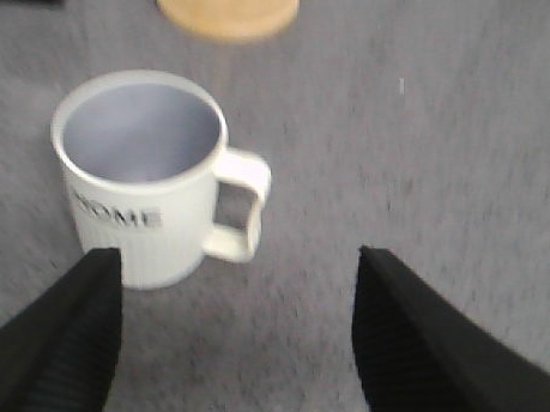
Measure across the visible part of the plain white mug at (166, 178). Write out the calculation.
Real size ≈ 12.1 cm
Endpoints: (136, 71), (193, 270)
Size in the image = sqrt((193 - 136)^2 + (270 - 71)^2) = 207 px
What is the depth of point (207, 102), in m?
0.317
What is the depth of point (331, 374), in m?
0.319
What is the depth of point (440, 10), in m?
0.570
